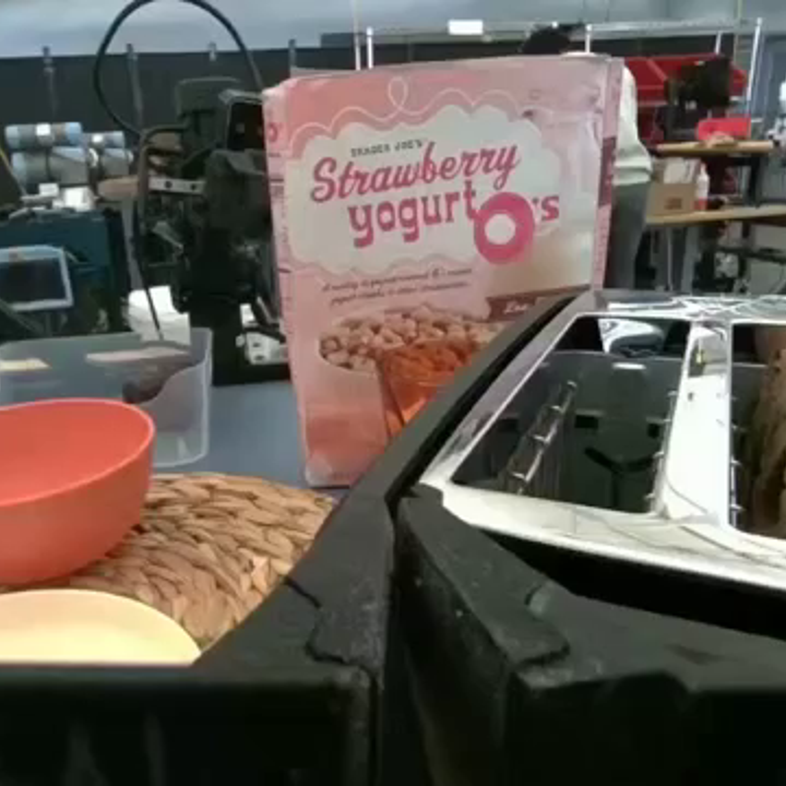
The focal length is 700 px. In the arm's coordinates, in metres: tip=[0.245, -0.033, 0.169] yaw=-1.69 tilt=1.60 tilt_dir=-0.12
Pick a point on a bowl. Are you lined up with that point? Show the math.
Bowl: pixel (60, 494)
Going straight down, the gripper lands: below the image
Gap right in the image ≈ -0.143 m
Gap up in the image ≈ 0.212 m
Image right, in the arm's axes = (cos(yaw), sin(yaw)) = (cos(-1.69), sin(-1.69)) = (-0.119, -0.993)
Image up, in the arm's axes = (-sin(yaw), cos(yaw)) = (0.993, -0.119)
Move = gap right × image right + gap up × image up = -0.143 × (-0.119, -0.993) + 0.212 × (0.993, -0.119) = (0.228, 0.117) m
Goal = tip + move = (0.245, -0.033) + (0.228, 0.117) = (0.473, 0.084) m
Distance to move = √(0.228² + 0.117²) = 0.256 m
Lined up (within 0.02 m)? 0.256 ≥ 0.02, so no
